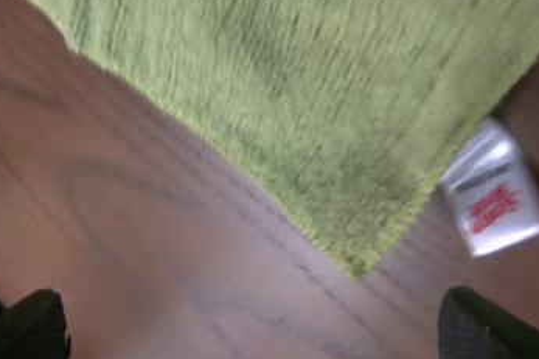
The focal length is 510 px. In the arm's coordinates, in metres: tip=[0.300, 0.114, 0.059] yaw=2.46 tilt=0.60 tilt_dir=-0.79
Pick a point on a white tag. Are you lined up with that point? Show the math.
White tag: pixel (497, 191)
Going straight down, the gripper lands at: (376, 194)
Offset right in the picture ≈ 0.031 m
Offset up in the picture ≈ 0.009 m
Picture right, in the arm's axes = (cos(yaw), sin(yaw)) = (cos(2.46), sin(2.46)) = (-0.777, 0.630)
Picture up, in the arm's axes = (-sin(yaw), cos(yaw)) = (-0.630, -0.777)
Move = offset right * picture right + offset up * picture up = 0.031 * (-0.777, 0.630) + 0.009 * (-0.630, -0.777) = (-0.030, 0.013) m
New position = tip + move = (0.300, 0.114) + (-0.030, 0.013) = (0.270, 0.127) m
Length of the move = sqrt((-0.030)^2 + 0.013^2) = 0.033 m
Lined up (within 0.02 m)? 0.033 >= 0.02, so no
